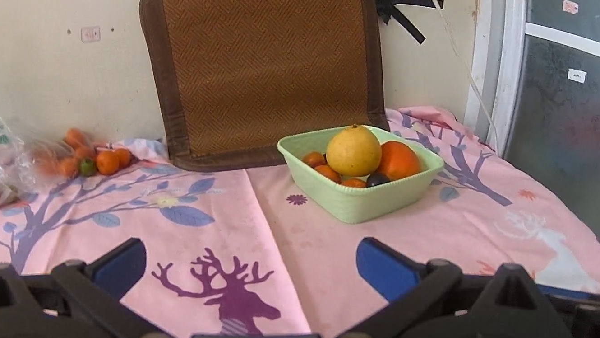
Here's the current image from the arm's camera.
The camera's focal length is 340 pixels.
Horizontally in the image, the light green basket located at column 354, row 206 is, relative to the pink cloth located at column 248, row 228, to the right.
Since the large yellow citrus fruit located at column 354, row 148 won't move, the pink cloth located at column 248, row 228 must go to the right in the image to meet it.
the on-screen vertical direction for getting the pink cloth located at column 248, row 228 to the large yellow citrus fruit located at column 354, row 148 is up
